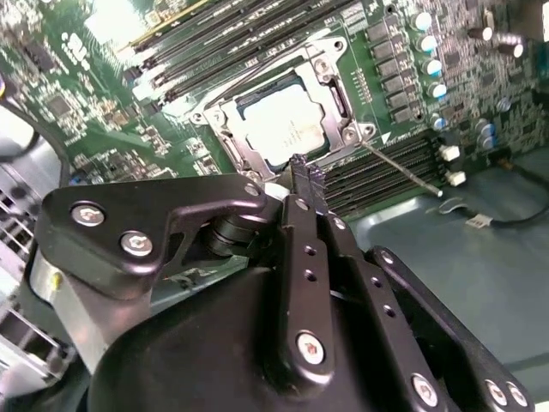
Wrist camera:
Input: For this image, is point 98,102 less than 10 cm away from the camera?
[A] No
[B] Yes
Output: A
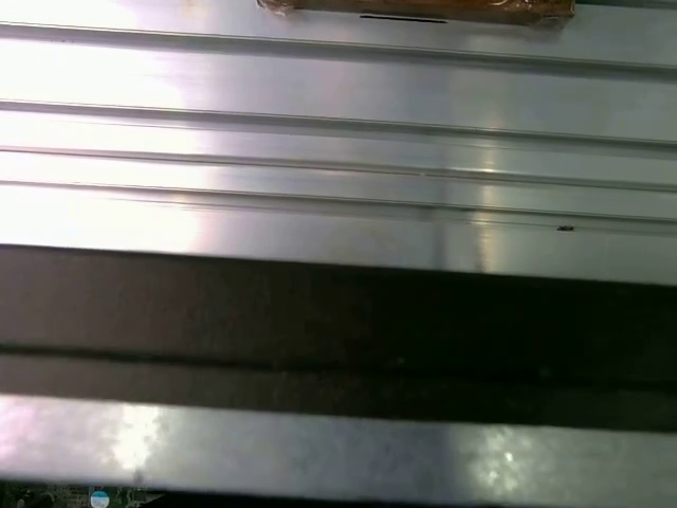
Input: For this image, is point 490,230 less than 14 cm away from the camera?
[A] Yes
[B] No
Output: B
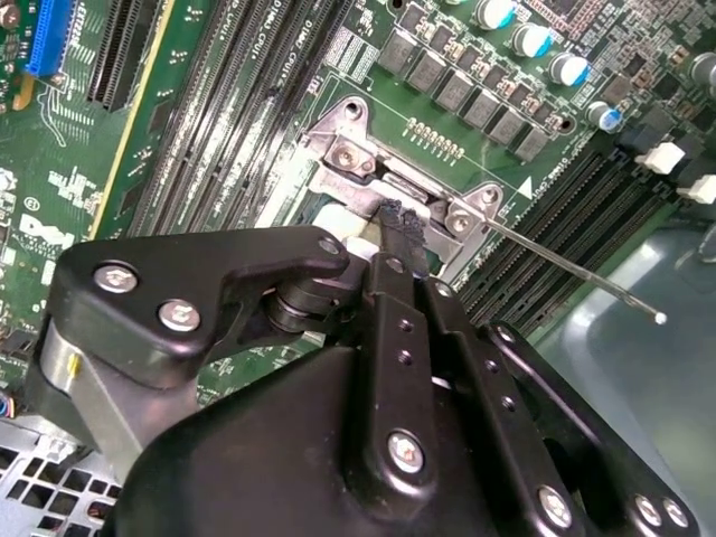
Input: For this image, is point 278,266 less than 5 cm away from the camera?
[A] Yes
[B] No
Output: B
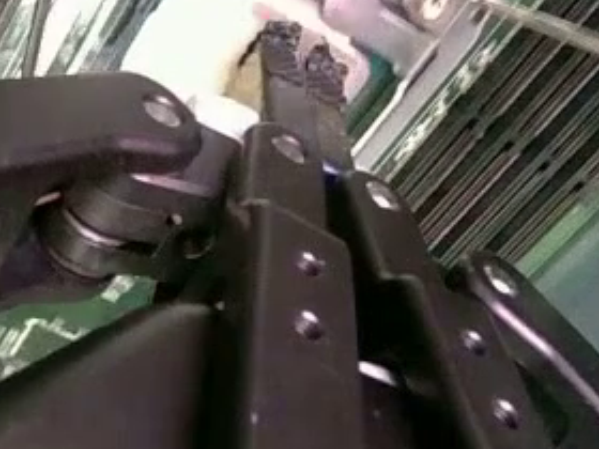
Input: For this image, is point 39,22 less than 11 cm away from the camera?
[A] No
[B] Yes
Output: A
